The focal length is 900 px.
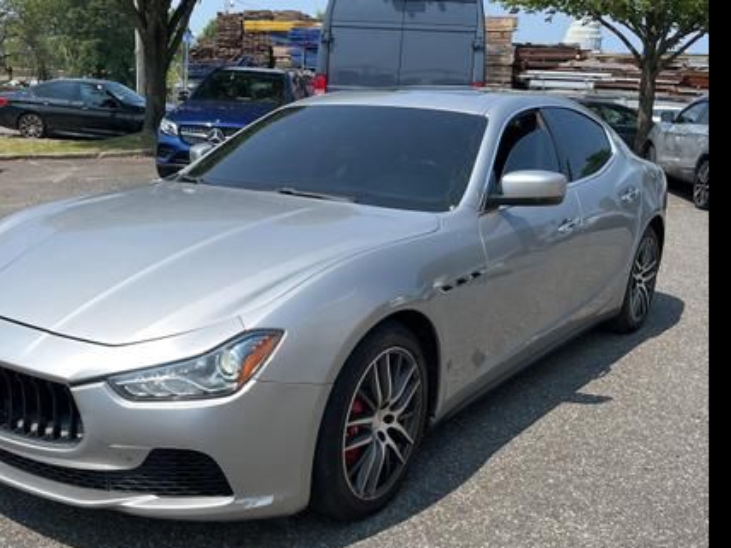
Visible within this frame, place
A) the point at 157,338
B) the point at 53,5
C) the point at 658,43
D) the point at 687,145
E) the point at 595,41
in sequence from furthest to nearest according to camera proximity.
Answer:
1. the point at 53,5
2. the point at 595,41
3. the point at 658,43
4. the point at 687,145
5. the point at 157,338

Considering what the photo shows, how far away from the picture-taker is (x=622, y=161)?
542 centimetres

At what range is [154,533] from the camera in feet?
9.45

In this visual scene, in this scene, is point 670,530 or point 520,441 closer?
point 670,530

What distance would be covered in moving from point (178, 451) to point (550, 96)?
10.6ft

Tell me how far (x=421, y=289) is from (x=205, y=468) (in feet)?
3.39

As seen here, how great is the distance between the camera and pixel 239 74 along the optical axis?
1356cm

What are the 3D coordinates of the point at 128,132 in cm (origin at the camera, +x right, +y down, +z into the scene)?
(-520, -312, 1946)

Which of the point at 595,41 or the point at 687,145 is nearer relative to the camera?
the point at 687,145

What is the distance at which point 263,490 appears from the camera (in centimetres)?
270

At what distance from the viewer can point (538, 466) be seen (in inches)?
143

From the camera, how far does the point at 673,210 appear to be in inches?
470

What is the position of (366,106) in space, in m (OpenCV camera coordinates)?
(0.00, -0.82, 4.40)

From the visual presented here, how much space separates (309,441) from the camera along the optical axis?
109 inches

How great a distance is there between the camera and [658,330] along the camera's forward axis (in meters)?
5.89

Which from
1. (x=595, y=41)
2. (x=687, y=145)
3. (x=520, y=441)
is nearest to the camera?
(x=520, y=441)

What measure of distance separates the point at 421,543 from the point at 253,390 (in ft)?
2.73

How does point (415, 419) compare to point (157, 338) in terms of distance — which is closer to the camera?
point (157, 338)

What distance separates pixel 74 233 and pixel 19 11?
67695 mm

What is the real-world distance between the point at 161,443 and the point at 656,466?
2.17m

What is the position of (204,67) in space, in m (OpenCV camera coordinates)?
(-5.89, -7.54, 32.55)

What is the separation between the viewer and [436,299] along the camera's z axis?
3.30 metres

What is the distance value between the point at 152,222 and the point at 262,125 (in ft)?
4.49
